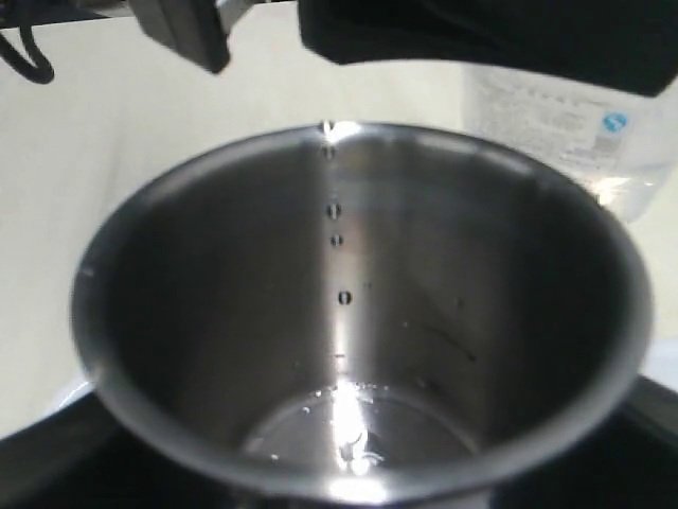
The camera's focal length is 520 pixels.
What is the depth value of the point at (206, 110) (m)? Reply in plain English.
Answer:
The point at (206, 110) is at a depth of 0.347 metres.
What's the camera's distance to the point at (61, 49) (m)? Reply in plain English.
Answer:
Relative to the camera, the point at (61, 49) sits at a depth of 0.438 metres.
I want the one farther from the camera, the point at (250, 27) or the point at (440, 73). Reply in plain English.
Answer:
Comparing the point at (440, 73) and the point at (250, 27), the more distant object is the point at (250, 27).
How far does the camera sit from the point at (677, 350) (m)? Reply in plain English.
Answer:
Looking through the camera, the point at (677, 350) is about 0.177 metres away.
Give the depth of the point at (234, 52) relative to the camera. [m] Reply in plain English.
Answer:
The distance between the lens and the point at (234, 52) is 0.423 metres.
